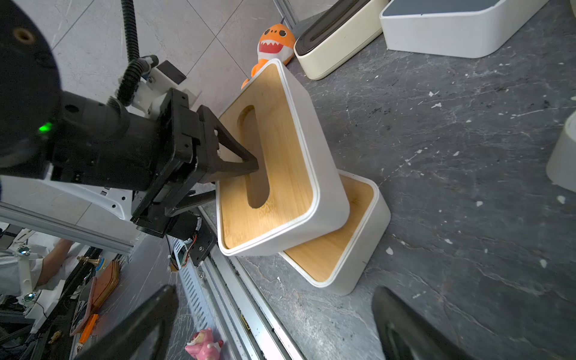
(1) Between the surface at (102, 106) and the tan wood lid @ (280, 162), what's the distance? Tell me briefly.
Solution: 13.1 cm
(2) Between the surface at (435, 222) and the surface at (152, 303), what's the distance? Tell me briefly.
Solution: 26.1 cm
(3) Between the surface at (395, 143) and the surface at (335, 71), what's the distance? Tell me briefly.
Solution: 26.1 cm
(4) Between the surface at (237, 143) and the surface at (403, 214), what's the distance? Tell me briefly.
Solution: 20.9 cm
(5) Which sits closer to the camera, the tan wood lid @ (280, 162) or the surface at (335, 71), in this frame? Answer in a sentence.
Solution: The tan wood lid @ (280, 162) is in front.
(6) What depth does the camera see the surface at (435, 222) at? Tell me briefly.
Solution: 21.9 cm or so.
